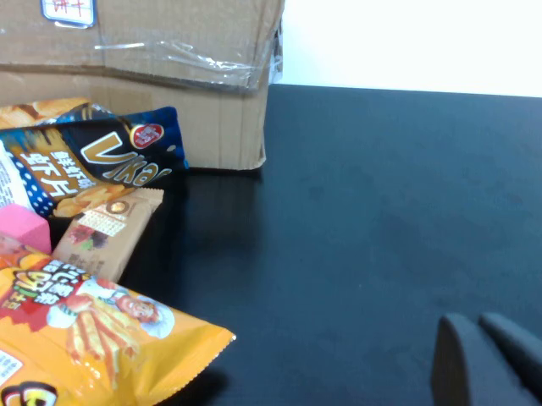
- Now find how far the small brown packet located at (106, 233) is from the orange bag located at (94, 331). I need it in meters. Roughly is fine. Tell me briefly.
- Straight line: 0.14 meters.
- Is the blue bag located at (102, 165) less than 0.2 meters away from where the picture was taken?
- No
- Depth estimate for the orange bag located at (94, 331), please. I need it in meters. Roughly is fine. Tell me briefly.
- Around 0.28 meters.
